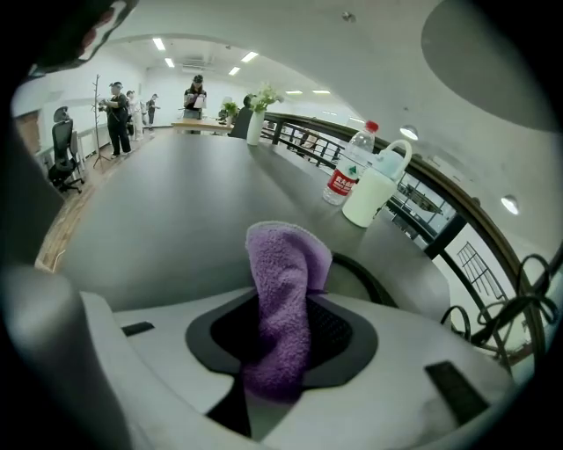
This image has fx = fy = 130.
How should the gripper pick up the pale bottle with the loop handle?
Grip its body gently, keeping it upright.
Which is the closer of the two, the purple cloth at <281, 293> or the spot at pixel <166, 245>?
the purple cloth at <281, 293>
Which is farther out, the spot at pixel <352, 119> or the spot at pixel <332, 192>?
the spot at pixel <352, 119>
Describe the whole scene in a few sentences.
A wide fisheye view looks along a dark tabletop in a bright, white-walled room, with a fuzzy cloth held by the gripper in the foreground. Two bottles and a vase with greenery and white flowers stand along the right side of the table. Several people are standing in the background, and there is an office chair on the left.
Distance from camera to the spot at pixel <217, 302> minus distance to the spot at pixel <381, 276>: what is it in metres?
-0.119 m
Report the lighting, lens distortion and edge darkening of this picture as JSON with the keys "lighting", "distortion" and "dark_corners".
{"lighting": "bright indoor ceiling lights", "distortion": "strong fisheye", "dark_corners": true}
